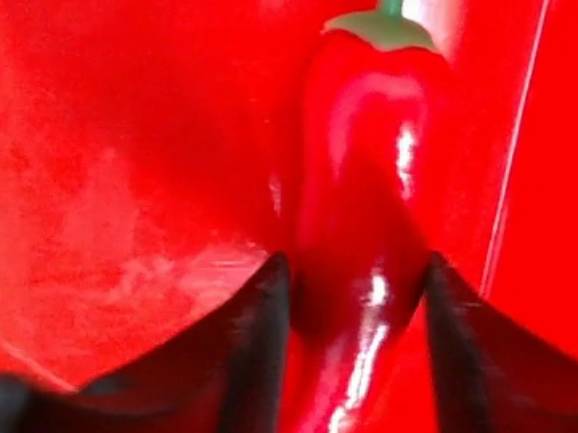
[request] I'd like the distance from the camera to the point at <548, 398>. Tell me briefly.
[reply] The z-distance from the camera to the point at <548, 398> is 6.4 cm.
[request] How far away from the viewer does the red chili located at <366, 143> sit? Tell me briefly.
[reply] The depth of the red chili located at <366, 143> is 11.5 cm.
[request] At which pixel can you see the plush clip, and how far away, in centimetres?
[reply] This photo doesn't show any plush clip.
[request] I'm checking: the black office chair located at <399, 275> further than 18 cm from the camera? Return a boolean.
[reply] I can't see the black office chair here.
